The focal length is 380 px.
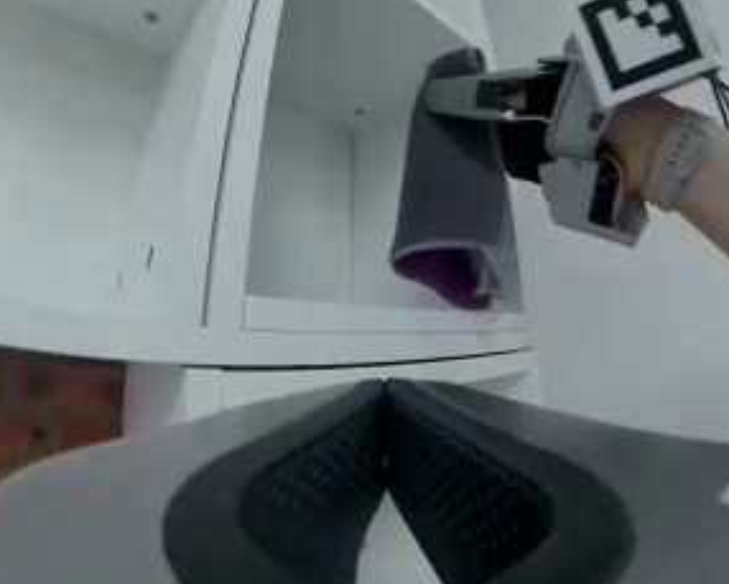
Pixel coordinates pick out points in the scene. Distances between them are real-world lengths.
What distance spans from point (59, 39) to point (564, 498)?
1.686 ft

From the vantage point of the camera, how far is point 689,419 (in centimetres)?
48.8

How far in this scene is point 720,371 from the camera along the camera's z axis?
0.459 m

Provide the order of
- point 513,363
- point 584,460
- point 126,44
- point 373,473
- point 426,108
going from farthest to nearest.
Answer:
1. point 126,44
2. point 513,363
3. point 426,108
4. point 373,473
5. point 584,460

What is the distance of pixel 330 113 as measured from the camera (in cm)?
49.6

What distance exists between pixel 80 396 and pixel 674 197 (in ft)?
1.756

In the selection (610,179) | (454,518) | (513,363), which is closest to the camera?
(454,518)

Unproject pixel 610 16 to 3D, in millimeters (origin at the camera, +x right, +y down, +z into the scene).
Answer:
(129, -137, 143)

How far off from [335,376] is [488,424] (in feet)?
0.407

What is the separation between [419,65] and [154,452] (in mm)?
449

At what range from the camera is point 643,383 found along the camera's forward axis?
545 mm

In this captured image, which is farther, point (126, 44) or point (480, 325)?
point (126, 44)

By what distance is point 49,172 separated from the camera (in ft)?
0.985

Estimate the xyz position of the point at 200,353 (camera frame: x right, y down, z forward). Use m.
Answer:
(-0.067, 0.027, 0.157)

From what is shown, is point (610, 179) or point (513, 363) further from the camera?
point (513, 363)

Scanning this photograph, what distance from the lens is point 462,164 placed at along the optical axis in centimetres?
26.1

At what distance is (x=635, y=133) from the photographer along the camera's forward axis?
0.184m

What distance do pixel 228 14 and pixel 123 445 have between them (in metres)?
0.210

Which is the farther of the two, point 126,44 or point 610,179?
point 126,44

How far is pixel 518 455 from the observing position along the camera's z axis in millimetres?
74

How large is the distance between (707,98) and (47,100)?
92.1 cm

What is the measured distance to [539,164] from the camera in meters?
0.258

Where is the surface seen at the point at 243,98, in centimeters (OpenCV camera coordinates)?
(-6.4, -9.7, 17.6)
